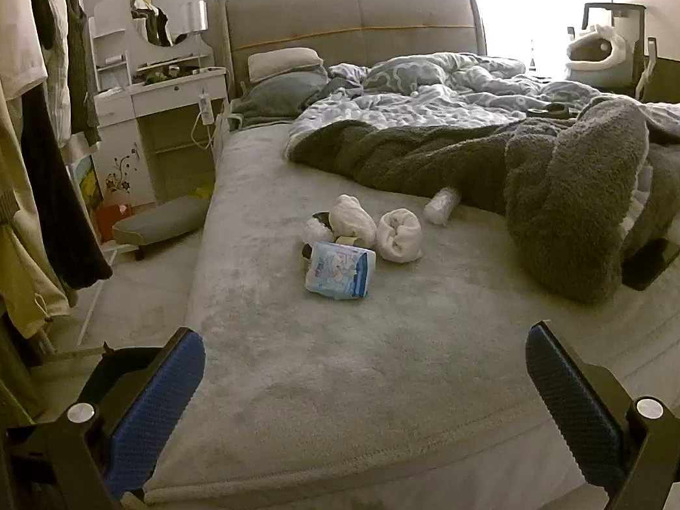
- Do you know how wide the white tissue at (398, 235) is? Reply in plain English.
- The real-world width of the white tissue at (398, 235) is close to 2.2 in.
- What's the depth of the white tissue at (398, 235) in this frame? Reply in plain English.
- Relative to the camera, the white tissue at (398, 235) sits at a depth of 18.7 in.
